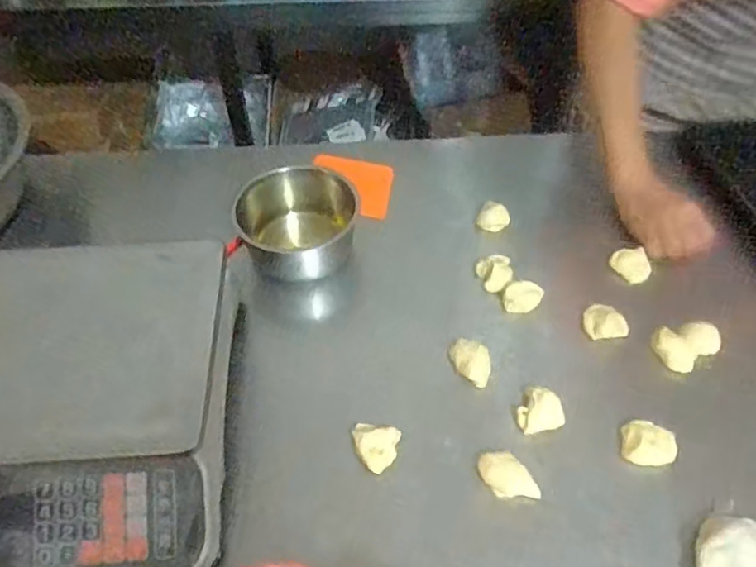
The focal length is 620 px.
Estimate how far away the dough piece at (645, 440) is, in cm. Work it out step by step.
Endpoints: (620, 447), (678, 447)
True size ≈ 5.3 cm
Size in the image = 678 − 620 = 58 px
Distance = focal length × true size ÷ size in the image = 620 × 5.3 ÷ 58 = 56.7 cm
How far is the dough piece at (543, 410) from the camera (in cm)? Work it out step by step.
Endpoints: (515, 414), (565, 414)
True size ≈ 4.8 cm
Size in the image = 565 − 515 = 50 px
Distance = focal length × true size ÷ size in the image = 620 × 4.8 ÷ 50 = 59.5 cm
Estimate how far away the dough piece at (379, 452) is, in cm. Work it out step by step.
Endpoints: (376, 425), (376, 475)
True size ≈ 4.6 cm
Size in the image = 475 − 425 = 50 px
Distance = focal length × true size ÷ size in the image = 620 × 4.6 ÷ 50 = 57.0 cm
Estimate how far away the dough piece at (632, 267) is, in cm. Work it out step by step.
Endpoints: (608, 264), (651, 264)
True size ≈ 5.1 cm
Size in the image = 651 − 608 = 43 px
Distance = focal length × true size ÷ size in the image = 620 × 5.1 ÷ 43 = 73.5 cm
